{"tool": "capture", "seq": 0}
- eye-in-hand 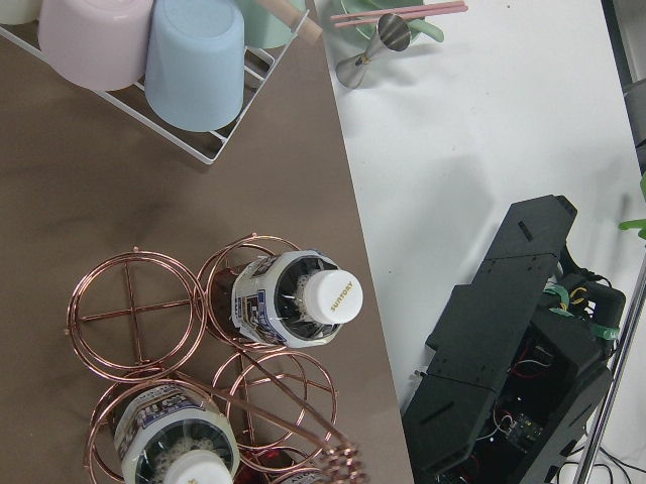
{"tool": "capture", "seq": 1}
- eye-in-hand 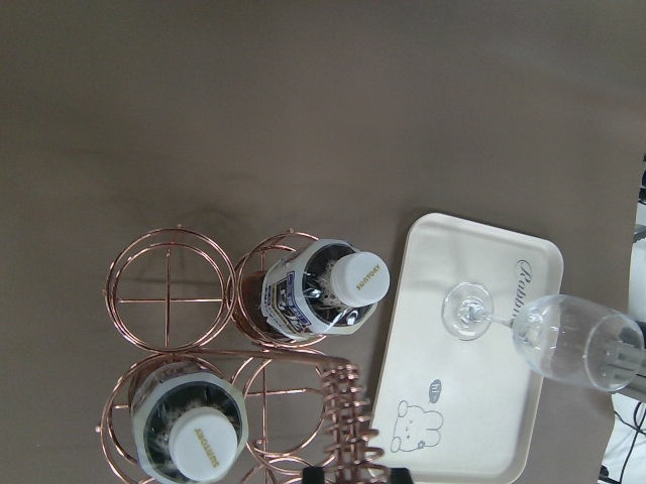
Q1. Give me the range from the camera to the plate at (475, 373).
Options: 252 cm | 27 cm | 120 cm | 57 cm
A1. 57 cm

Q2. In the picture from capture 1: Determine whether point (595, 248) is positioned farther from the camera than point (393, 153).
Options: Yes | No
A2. Yes

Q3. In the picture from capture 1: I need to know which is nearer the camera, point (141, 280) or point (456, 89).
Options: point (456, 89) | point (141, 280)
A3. point (141, 280)

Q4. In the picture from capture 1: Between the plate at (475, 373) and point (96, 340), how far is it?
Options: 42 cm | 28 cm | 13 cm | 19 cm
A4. 42 cm

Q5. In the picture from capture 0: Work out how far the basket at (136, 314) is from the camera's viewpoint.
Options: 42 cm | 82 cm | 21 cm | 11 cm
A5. 42 cm

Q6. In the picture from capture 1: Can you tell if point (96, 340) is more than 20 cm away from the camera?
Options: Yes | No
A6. Yes

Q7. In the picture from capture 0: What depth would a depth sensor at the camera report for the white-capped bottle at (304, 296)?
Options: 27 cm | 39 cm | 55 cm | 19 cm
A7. 27 cm

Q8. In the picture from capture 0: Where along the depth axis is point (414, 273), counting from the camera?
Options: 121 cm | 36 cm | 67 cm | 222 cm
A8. 67 cm

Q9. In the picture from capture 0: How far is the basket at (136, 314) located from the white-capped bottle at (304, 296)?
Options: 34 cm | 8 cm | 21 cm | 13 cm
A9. 21 cm

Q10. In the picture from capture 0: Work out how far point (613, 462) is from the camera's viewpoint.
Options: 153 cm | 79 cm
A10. 79 cm

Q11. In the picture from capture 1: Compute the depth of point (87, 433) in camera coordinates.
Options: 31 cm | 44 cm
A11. 44 cm

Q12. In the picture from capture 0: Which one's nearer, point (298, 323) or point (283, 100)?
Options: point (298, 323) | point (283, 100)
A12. point (298, 323)

